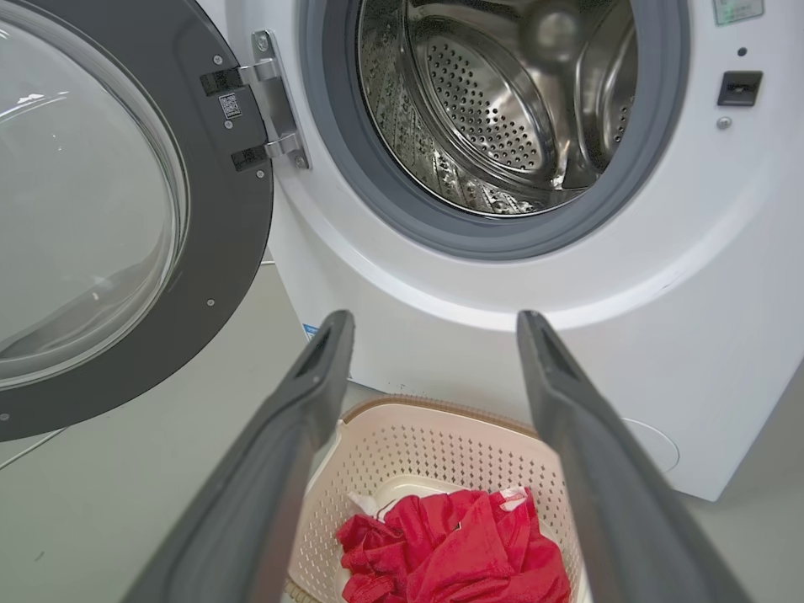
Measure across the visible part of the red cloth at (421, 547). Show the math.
Real size ≈ 25.5 cm
Edge pixels: (343, 547), (557, 547)
Size in the image = 557 − 343 = 214 px
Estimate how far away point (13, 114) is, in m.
0.303
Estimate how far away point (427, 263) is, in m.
0.498
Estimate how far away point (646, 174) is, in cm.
33.3
